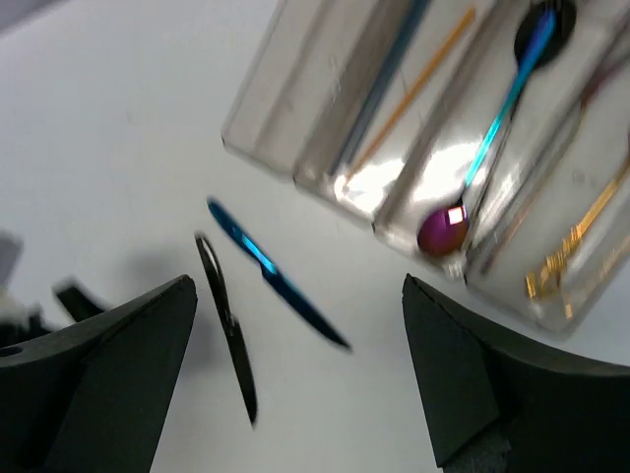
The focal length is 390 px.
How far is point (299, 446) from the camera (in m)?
0.402
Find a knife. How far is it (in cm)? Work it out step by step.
Pixel: (279, 281)
Edges: (208, 204), (335, 343)
Size in the image = sqrt((335 - 208)**2 + (343 - 204)**2) = 188 px
Real size ~ 20.1 cm
Depth = focal length * real size / size in the image = 390 * 20.1 / 188 = 41.7 cm
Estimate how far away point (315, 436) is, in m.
0.395
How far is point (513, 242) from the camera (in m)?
0.324
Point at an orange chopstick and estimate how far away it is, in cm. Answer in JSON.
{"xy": [467, 20], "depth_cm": 32.6}
